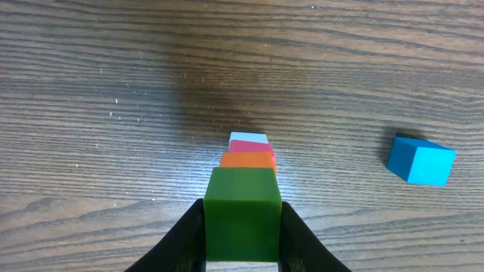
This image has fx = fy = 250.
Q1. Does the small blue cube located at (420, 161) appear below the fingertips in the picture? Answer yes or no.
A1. no

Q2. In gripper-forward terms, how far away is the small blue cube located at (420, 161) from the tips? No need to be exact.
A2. 7 centimetres

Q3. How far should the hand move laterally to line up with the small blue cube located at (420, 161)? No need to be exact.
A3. right: 11 centimetres

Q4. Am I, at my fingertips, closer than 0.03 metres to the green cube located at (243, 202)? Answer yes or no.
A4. yes

